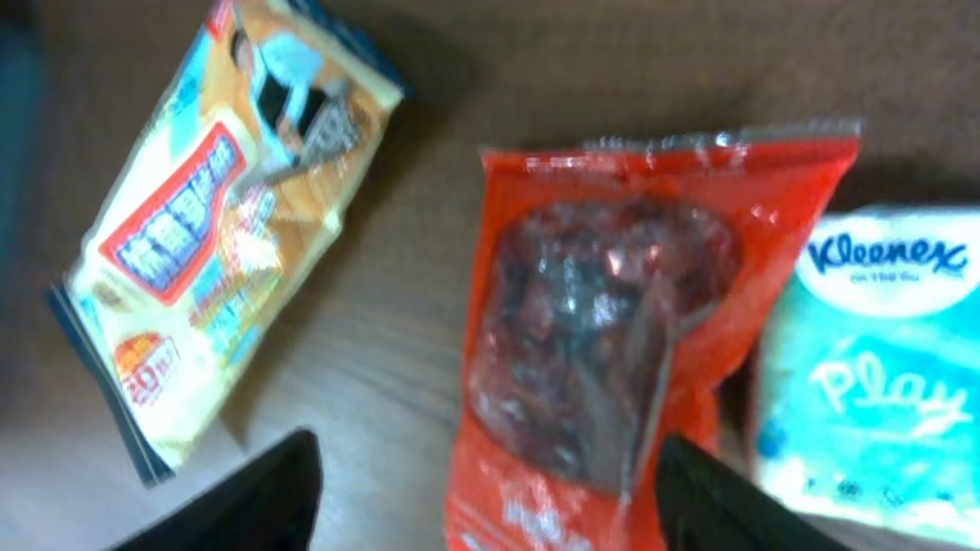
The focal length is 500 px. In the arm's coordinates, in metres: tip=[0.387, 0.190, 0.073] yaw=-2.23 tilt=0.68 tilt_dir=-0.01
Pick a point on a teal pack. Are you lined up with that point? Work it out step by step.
Teal pack: at (868, 349)
Spot straight below the gripper: (555, 417)
Gap right in the image ≈ 0.072 m
Gap up in the image ≈ 0.020 m
Image right, in the arm's axes = (cos(yaw), sin(yaw)) = (cos(-2.23), sin(-2.23)) = (-0.612, -0.790)
Image up, in the arm's axes = (-sin(yaw), cos(yaw)) = (0.790, -0.612)
Move = gap right × image right + gap up × image up = 0.072 × (-0.612, -0.790) + 0.020 × (0.790, -0.612) = (-0.028, -0.069) m
Goal = tip + move = (0.387, 0.190) + (-0.028, -0.069) = (0.359, 0.121) m
Length of the move = √((-0.028)² + (-0.069)²) = 0.074 m
Lined up (within 0.02 m)? 0.074 ≥ 0.02, so no
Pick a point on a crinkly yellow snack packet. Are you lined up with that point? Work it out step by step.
Crinkly yellow snack packet: at (209, 238)
Spot straight below the gripper: (555, 417)
Gap right in the image ≈ -0.172 m
Gap up in the image ≈ 0.063 m
Image right, in the arm's axes = (cos(yaw), sin(yaw)) = (cos(-2.23), sin(-2.23)) = (-0.612, -0.790)
Image up, in the arm's axes = (-sin(yaw), cos(yaw)) = (0.790, -0.612)
Move = gap right × image right + gap up × image up = -0.172 × (-0.612, -0.790) + 0.063 × (0.790, -0.612) = (0.155, 0.097) m
Goal = tip + move = (0.387, 0.190) + (0.155, 0.097) = (0.542, 0.287) m
Length of the move = √(0.155² + 0.097²) = 0.183 m
Lined up (within 0.02 m)? 0.183 ≥ 0.02, so no
